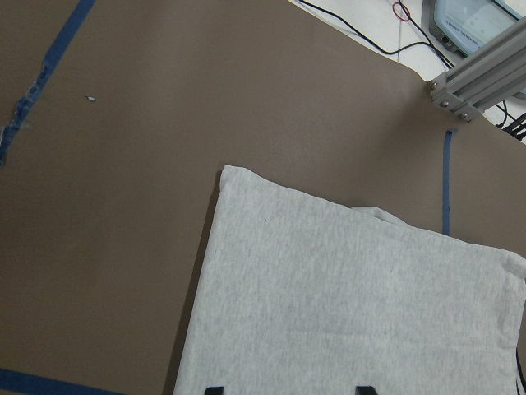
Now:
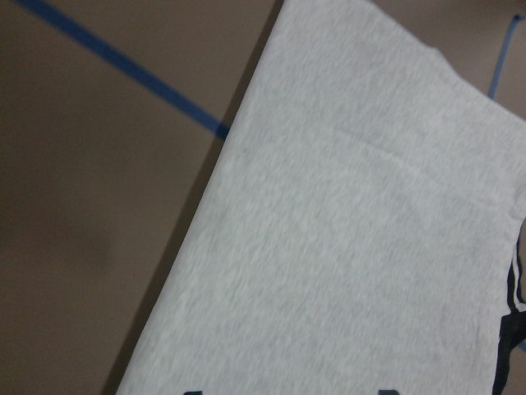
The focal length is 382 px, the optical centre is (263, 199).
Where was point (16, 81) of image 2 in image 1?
out of view
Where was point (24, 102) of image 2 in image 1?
out of view
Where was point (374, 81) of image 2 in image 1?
[319, 265]
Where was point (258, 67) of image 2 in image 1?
[196, 302]
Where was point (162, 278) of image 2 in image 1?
out of view
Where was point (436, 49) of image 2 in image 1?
[374, 208]
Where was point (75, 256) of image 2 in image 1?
out of view
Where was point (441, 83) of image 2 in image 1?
[389, 239]
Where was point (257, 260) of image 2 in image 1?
out of view
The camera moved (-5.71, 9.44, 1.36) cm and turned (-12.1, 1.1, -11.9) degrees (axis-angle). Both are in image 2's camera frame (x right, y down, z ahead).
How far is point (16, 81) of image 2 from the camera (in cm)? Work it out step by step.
In image 1: out of view, so can't triangulate
Estimated depth ~ 19.8 cm
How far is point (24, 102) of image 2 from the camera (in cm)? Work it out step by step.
In image 1: out of view, so can't triangulate
Estimated depth ~ 19.9 cm
